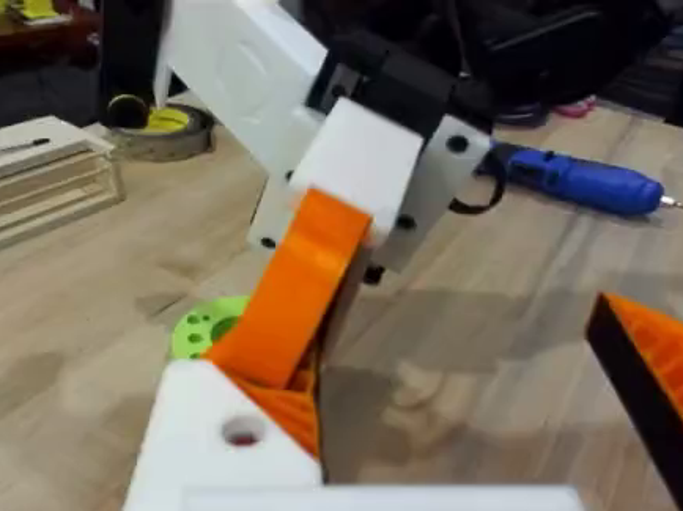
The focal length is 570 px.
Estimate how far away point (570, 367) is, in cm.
41.5
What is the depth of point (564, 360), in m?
0.42
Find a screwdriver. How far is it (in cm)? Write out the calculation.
Location: (606, 187)
Edges: (581, 204), (592, 162)
Apparent span = √((592 − 581)² + (204 − 162)²) = 43 px
Real span ≈ 4.3 cm
Distance from the camera = focal length × real span / apparent span = 570 × 4.3 / 43 = 57.0 cm
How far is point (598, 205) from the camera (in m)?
0.60
